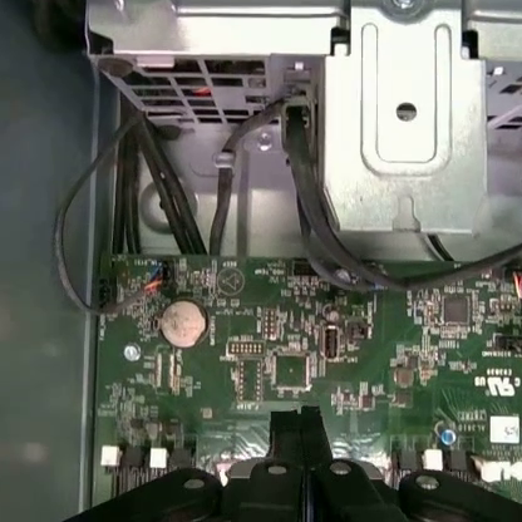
Query: Suppose the camera faces due south. Is the metal drive cage on the west or east side of the coin battery at (182, 323)?
Result: west
Query: If a push sent the metal drive cage sliding away from the coin battery at (182, 323), which direction would it head from the camera's viewpoint, right or left?
Result: right
Query: If you read the image row by row starting at the bottom edge, which of the metal drive cage or the coin battery at (182, 323) comes up first?
Result: the coin battery
Query: Suppose both were swapped for identical balls at the same spots. Which ball would appear larger, the metal drive cage or the coin battery at (182, 323)?
Result: the metal drive cage
Query: In a coordinate system for this image where y increases upward, would the coin battery at (182, 323) get a higher y value than the metal drive cage?
Result: no
